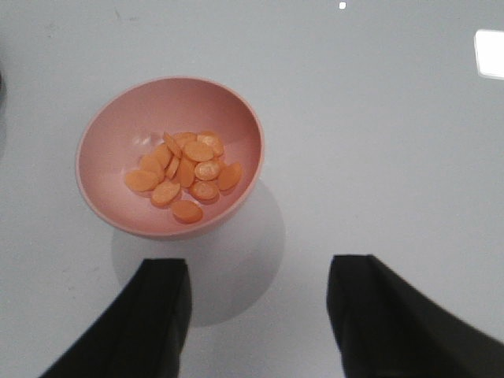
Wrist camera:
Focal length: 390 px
> In order to align with the carrot slices near 188,172, should the arm translate left or right?
Left.
> What left-right shift would put the TCP in line with the bowl near 169,157, in centimetres? Roughly is fine. Write numbers in words.
Seven centimetres left.
> Along the approach direction, how far is the carrot slices near 188,172 past the fingertips, in centimetres? Roughly is fine. Write numbers in words.
Twenty centimetres.
